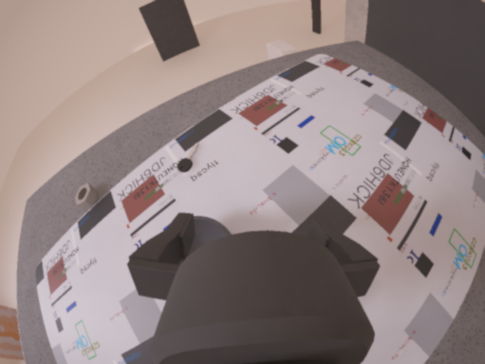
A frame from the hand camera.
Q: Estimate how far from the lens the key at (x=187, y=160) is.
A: 236 millimeters
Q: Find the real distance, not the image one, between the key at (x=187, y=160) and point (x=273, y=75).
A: 203 millimeters
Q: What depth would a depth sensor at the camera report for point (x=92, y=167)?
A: 286 millimeters
